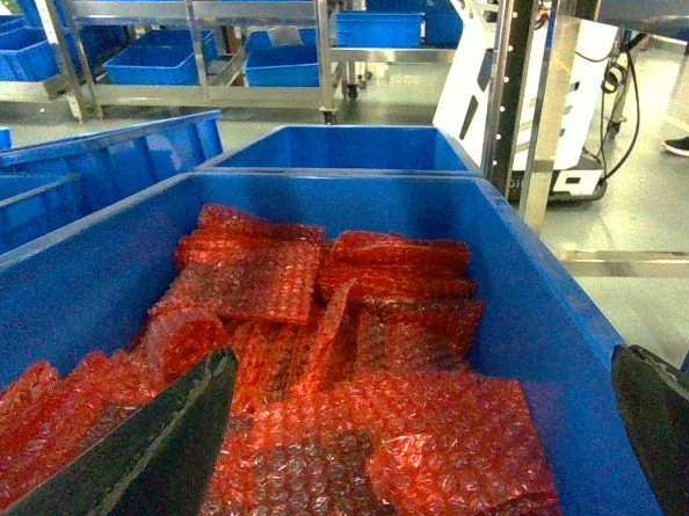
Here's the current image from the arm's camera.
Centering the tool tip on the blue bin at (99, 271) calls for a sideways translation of 23.3 centimetres left.
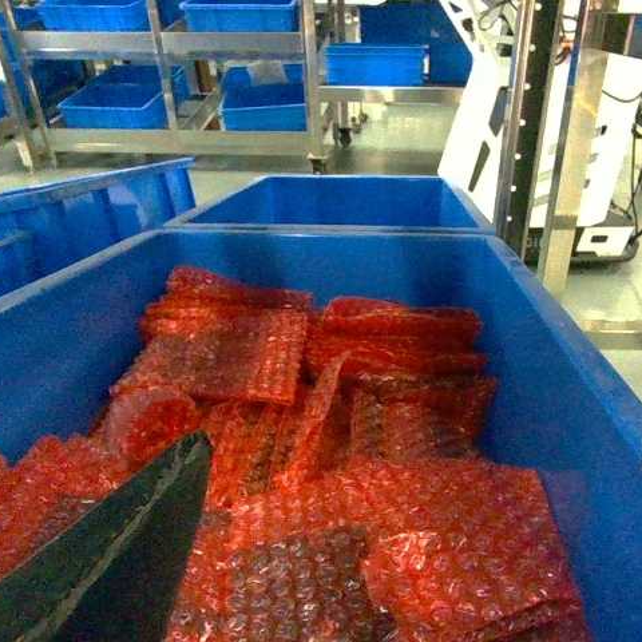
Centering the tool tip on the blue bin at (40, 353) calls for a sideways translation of 23.4 centimetres left.
